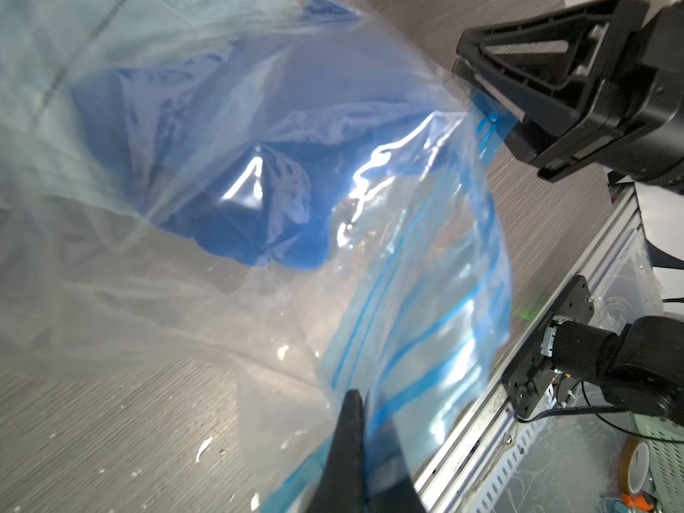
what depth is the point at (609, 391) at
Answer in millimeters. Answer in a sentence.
Along the camera's viewing axis, the point at (609, 391) is 289 mm out.
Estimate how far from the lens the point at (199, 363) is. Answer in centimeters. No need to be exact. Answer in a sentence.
Looking through the camera, the point at (199, 363) is about 20 cm away.
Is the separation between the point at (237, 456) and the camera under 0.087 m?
no
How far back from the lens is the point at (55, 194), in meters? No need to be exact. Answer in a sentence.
The point at (55, 194) has a depth from the camera of 0.16 m.
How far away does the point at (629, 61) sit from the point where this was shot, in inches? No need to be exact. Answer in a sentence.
The distance from the camera to the point at (629, 61) is 5 in.
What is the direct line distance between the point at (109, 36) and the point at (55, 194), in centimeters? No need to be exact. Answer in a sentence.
The 3D distance between the point at (109, 36) and the point at (55, 194) comes to 9 cm.
